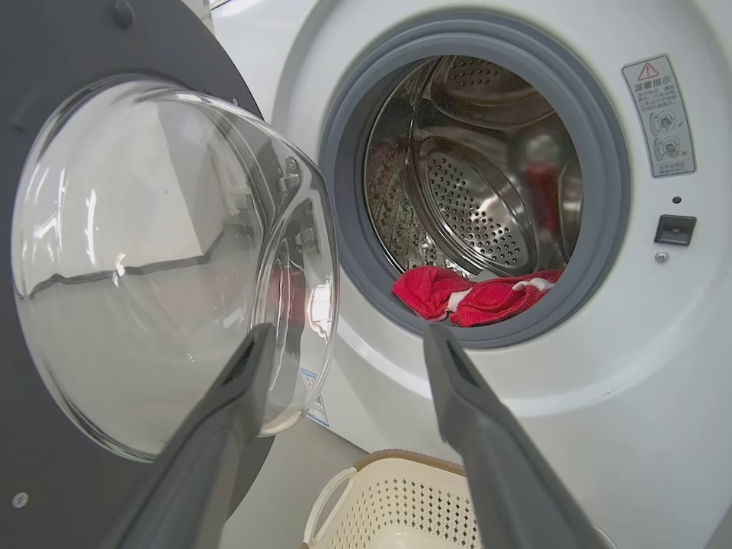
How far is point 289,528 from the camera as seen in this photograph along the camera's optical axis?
56.6 centimetres

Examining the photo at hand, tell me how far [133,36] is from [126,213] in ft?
0.446

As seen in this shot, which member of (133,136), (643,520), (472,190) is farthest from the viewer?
(472,190)

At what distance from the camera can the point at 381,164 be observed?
0.648 m

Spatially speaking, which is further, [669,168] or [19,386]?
[669,168]

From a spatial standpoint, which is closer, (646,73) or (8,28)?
(8,28)

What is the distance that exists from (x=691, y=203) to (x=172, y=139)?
369 millimetres

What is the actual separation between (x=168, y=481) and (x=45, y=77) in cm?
23.3

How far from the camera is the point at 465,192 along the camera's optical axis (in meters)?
0.734

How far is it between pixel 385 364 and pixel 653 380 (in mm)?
303

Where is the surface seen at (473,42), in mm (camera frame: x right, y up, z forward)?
(88, 190, 307)

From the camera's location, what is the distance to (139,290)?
0.215 metres

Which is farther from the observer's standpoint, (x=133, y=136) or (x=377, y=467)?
(x=377, y=467)

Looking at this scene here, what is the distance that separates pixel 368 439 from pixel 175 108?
1.862 ft

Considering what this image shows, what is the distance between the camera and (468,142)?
692mm

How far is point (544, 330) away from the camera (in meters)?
0.383

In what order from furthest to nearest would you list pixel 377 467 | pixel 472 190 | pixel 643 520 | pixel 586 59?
pixel 472 190, pixel 377 467, pixel 643 520, pixel 586 59

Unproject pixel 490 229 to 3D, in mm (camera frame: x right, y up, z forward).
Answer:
(242, 87, 749)

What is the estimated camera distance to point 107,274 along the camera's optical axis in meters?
0.197

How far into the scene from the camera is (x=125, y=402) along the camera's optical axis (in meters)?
0.211

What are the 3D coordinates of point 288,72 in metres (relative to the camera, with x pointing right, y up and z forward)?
(-0.090, 0.235, 0.422)

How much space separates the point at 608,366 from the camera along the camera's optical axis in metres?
0.357

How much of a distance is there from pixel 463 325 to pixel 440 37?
29.4 centimetres
